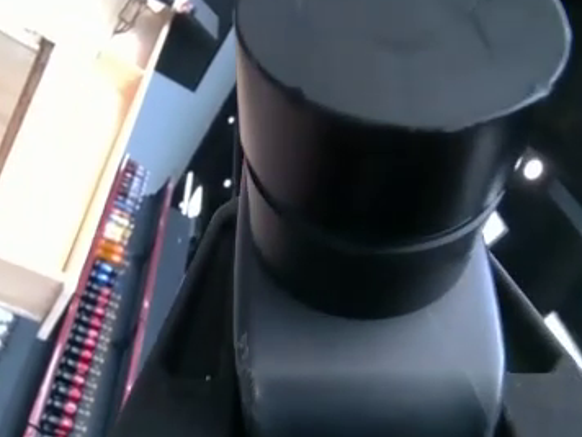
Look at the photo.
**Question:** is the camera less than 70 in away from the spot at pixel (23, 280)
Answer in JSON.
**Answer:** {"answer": true}

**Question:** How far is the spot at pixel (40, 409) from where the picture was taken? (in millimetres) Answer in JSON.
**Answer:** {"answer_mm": 748}

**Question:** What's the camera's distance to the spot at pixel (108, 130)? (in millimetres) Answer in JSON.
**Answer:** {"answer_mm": 1520}

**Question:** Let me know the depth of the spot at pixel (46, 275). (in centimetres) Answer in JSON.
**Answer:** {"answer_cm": 93.0}

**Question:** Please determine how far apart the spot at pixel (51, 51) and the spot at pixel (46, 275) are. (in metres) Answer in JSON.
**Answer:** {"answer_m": 0.396}

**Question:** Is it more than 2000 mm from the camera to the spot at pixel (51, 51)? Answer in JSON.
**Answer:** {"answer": false}

